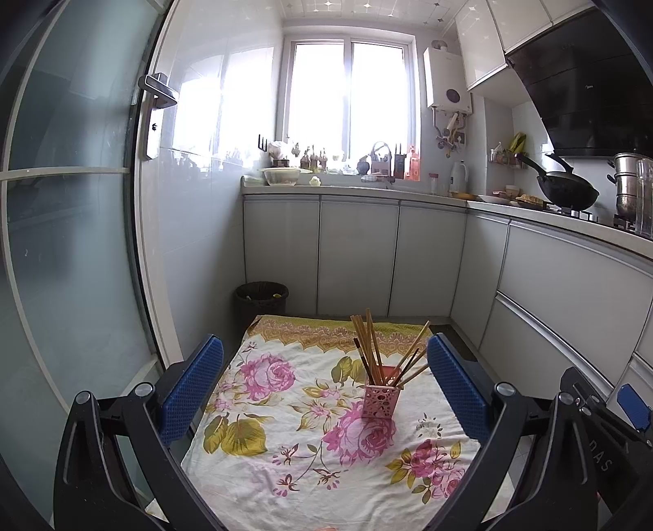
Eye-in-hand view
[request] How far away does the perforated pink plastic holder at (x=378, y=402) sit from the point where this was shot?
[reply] Around 45.4 cm.
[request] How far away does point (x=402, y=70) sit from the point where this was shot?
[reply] Around 155.2 cm.
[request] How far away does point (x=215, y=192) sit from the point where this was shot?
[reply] Around 91.3 cm.
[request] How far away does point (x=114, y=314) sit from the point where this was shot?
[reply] Around 31.0 cm.
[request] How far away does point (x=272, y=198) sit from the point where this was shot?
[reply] Around 122.7 cm.
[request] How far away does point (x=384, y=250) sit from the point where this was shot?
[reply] Around 129.3 cm.
